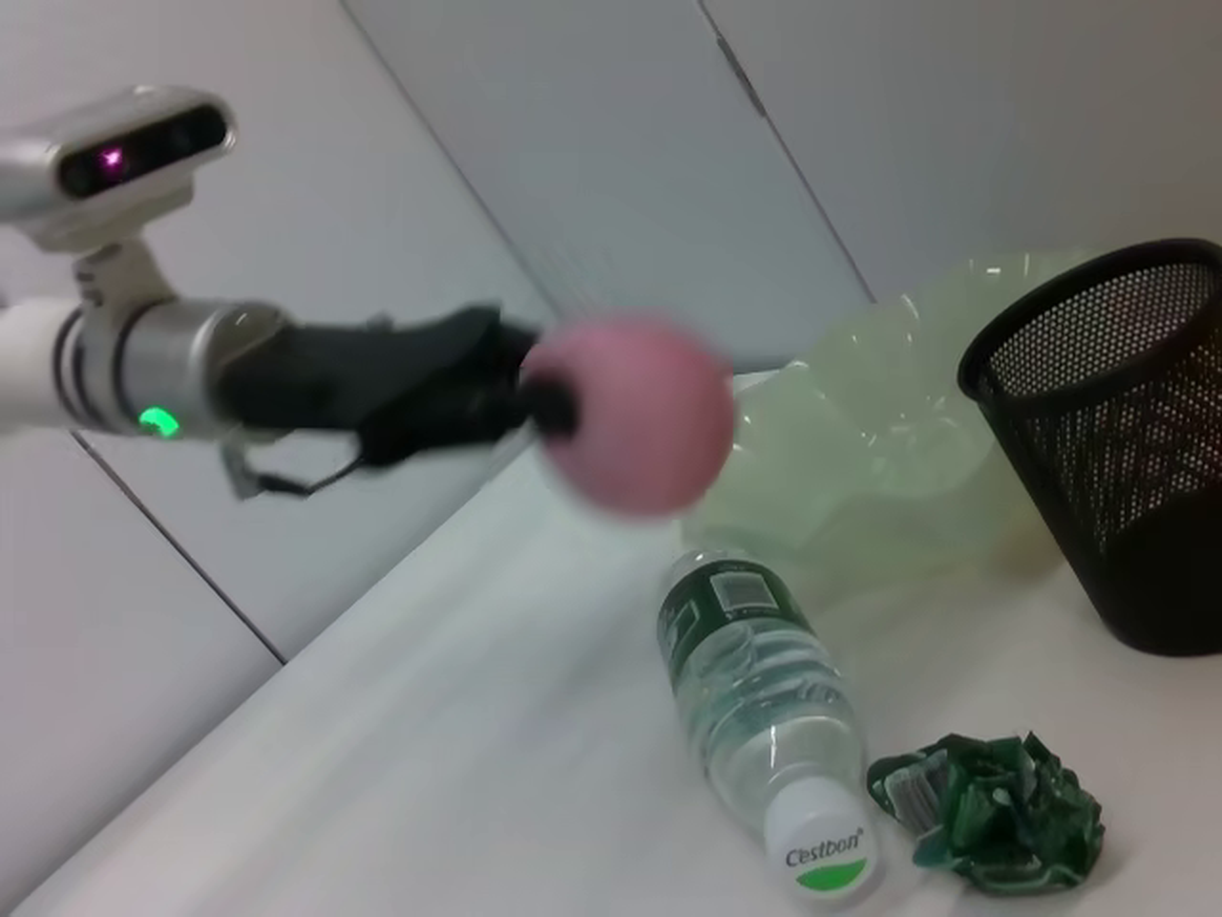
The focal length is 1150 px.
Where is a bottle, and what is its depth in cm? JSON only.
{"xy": [774, 736], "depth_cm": 37.0}
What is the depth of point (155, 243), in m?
0.84
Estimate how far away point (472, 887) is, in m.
0.49
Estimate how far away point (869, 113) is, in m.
0.58
